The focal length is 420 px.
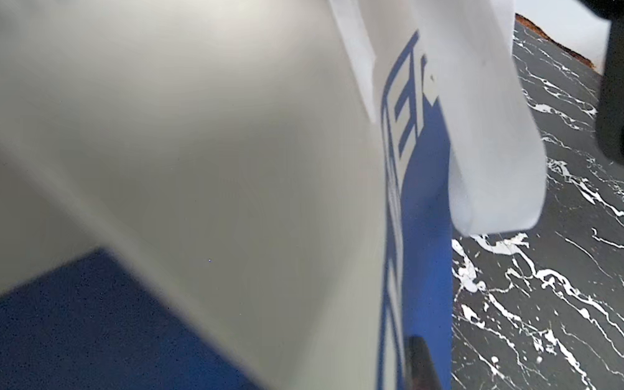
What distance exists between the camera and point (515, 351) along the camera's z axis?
273 mm

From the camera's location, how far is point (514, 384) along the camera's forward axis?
10.22 inches

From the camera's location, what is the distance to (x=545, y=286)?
304mm

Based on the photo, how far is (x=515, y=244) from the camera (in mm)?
323

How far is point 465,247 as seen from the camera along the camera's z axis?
0.315 meters

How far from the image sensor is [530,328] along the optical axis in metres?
0.283

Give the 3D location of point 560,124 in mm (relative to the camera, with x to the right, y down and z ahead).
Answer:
(287, -74, 433)

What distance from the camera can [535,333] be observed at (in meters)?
0.281

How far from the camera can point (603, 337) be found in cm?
28.4

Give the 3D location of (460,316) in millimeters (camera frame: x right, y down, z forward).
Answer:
(101, 76, 282)

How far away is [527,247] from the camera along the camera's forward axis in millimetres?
322

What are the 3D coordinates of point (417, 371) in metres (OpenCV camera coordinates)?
(0.021, 0.032, 0.084)
